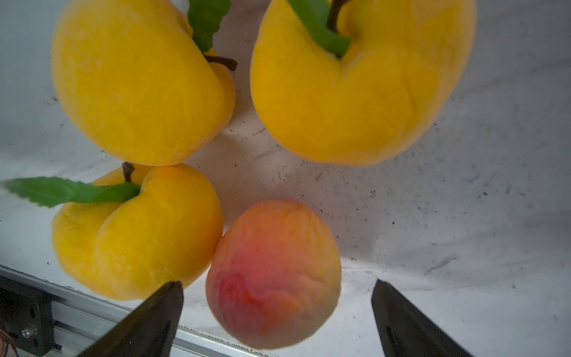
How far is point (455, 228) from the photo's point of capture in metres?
0.119

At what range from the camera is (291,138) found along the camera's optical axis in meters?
0.081

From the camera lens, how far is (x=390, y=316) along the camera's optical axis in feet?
0.278

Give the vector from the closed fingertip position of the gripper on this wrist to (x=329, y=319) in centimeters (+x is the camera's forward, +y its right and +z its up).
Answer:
(4.9, 3.6, -4.4)

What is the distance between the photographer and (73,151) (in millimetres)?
180

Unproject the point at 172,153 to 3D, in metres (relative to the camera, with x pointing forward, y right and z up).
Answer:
(0.092, -0.049, 0.011)

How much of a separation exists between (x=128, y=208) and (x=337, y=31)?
10.9cm

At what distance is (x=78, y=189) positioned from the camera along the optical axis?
8.8cm

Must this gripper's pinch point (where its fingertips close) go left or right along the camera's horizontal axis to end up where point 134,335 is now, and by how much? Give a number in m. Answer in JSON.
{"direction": "left", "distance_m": 0.050}

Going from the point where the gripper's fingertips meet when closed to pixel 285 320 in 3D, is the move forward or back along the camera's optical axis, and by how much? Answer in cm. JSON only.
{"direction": "back", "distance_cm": 1.8}

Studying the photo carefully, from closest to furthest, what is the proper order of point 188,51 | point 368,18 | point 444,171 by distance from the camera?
point 368,18
point 188,51
point 444,171

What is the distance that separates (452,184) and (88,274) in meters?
0.194

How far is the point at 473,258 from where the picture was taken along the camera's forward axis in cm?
11.9

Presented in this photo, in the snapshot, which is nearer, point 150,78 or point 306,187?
point 150,78

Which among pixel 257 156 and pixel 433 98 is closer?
pixel 433 98

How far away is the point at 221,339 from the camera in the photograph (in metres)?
0.169

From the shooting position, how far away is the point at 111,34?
7.1 centimetres

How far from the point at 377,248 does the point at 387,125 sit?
93 millimetres

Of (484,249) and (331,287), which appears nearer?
(331,287)

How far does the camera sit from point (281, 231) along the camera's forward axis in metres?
0.089

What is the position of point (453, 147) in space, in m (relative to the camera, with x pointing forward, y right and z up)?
(0.114, 0.100, 0.016)

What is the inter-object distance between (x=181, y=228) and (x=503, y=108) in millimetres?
177

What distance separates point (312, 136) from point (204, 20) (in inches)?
2.62

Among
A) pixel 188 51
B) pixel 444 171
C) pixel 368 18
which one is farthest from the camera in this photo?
pixel 444 171

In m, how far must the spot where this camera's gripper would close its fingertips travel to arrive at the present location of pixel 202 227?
0.050

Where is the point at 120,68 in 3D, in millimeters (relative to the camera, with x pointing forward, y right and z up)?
(73, -57, 37)
